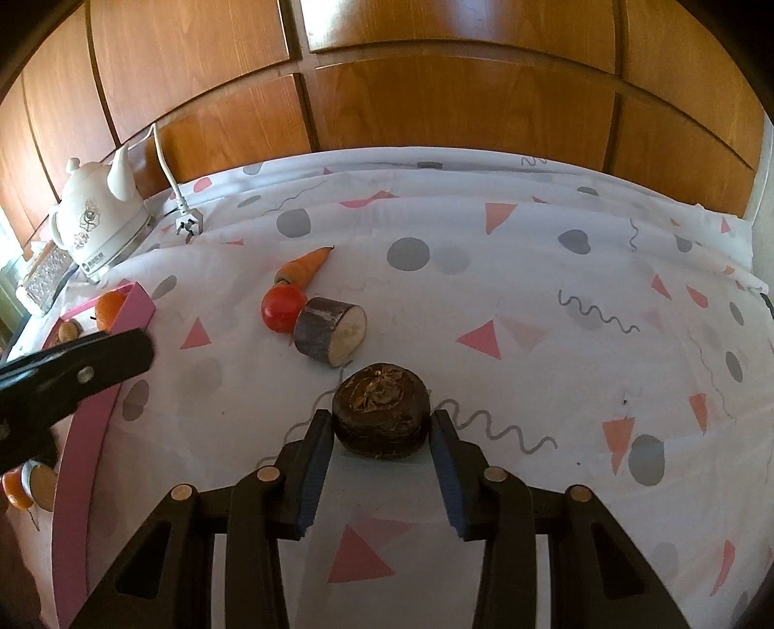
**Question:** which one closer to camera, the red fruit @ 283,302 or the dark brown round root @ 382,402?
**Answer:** dark brown round root

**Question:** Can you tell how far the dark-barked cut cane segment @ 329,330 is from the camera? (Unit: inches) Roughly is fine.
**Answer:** 5

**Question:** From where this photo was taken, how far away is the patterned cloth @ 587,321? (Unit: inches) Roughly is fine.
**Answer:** 6

